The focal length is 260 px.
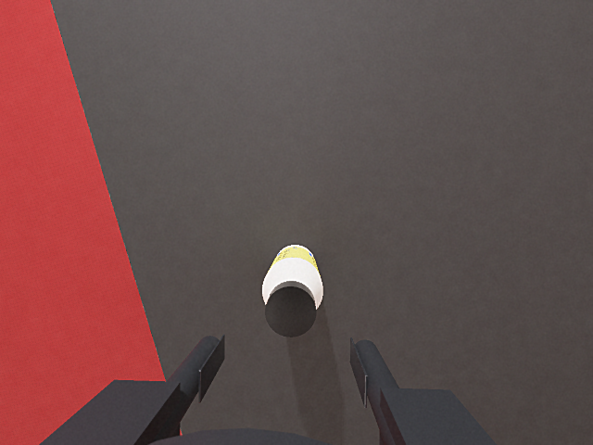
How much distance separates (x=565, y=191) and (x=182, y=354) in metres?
0.453

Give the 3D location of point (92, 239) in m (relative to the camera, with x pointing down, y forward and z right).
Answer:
(0.060, 0.920, -0.719)

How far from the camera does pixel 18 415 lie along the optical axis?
37.29 inches

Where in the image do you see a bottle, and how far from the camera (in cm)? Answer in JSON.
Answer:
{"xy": [292, 296], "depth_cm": 15.1}

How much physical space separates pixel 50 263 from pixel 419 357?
119.1cm

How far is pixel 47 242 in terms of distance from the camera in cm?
92.2

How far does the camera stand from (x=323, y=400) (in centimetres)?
29.1

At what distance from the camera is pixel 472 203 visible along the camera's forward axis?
11.07 inches

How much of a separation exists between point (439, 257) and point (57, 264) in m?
1.193

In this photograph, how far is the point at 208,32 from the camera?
0.914 feet

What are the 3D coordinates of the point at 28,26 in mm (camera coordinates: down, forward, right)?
(-672, 896, -920)

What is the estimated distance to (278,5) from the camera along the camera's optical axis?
0.276 meters

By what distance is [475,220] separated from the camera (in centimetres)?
28.2

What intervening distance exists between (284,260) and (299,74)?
20.5 centimetres

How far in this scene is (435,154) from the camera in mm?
280
